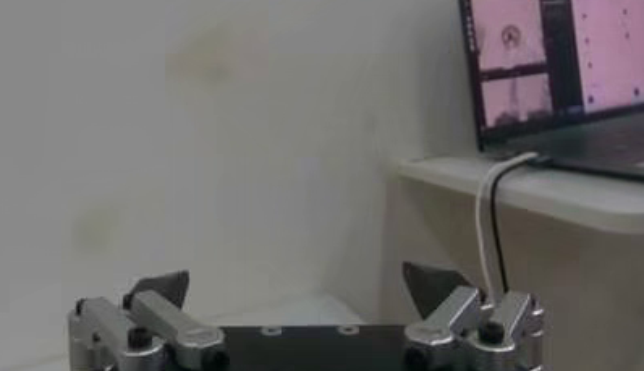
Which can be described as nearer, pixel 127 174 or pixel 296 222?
pixel 127 174

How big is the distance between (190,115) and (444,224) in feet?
1.277

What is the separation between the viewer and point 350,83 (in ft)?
2.300

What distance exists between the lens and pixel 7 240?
55.8cm

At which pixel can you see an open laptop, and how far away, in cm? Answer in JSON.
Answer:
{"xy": [594, 57], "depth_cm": 75.2}

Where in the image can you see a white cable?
(483, 217)

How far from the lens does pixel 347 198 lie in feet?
2.365

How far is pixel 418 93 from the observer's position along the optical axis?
74.5 cm

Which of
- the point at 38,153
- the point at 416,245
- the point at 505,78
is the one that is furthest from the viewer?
the point at 416,245

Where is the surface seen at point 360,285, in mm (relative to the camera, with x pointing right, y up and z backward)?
(50, -136, -746)

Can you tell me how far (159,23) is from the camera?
59.2cm

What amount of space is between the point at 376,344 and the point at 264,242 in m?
0.524

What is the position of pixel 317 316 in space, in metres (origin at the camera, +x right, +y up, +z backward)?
(-0.007, -0.157, -0.655)

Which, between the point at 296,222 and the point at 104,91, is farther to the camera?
the point at 296,222

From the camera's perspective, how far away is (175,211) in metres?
0.630

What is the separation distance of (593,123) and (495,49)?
186mm

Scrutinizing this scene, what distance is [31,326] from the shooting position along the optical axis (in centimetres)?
58.0

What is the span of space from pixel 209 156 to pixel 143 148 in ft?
0.260

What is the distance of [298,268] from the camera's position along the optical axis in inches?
27.76
